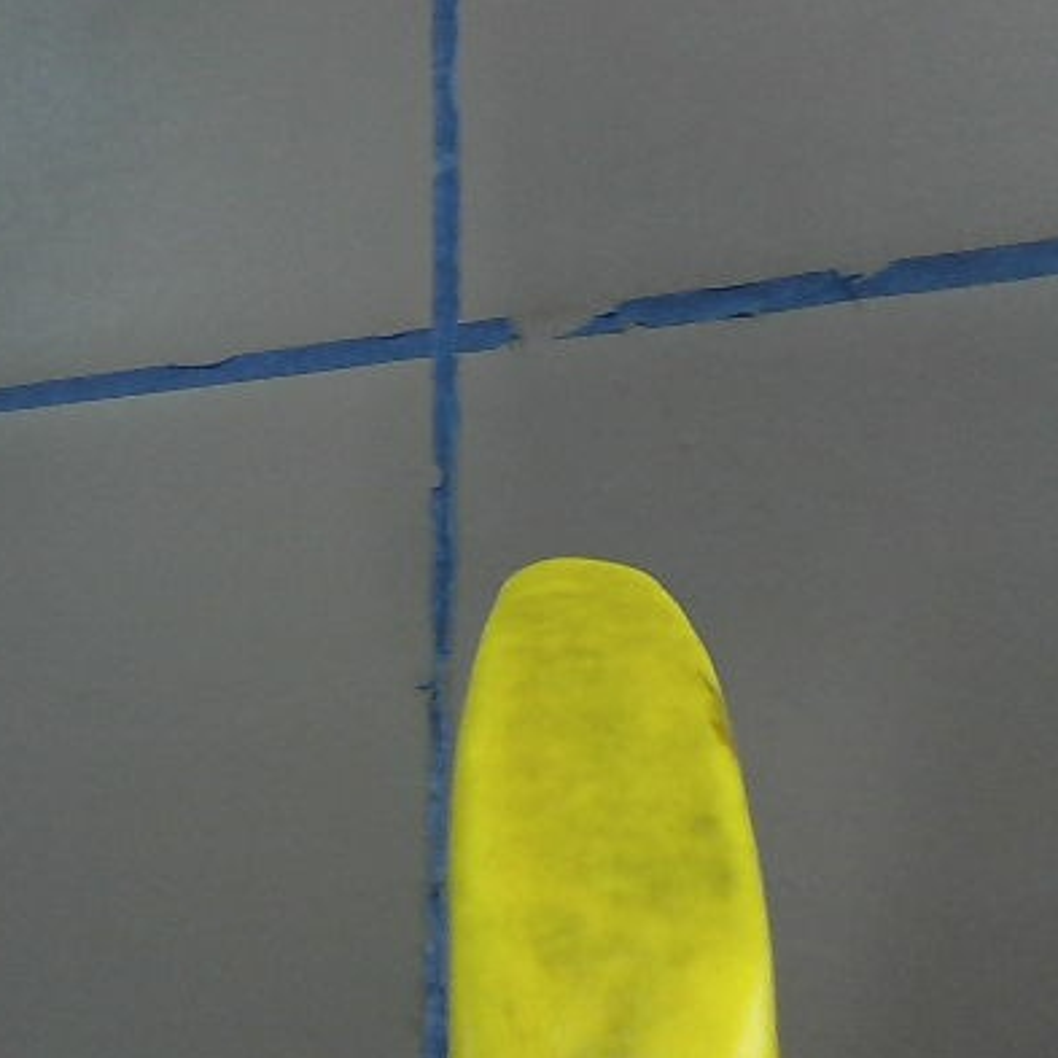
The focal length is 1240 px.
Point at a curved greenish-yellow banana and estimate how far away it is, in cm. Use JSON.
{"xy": [615, 1037], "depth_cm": 11.9}
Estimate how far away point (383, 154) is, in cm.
42.6
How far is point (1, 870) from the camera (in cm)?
45.9
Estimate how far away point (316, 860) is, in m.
0.402
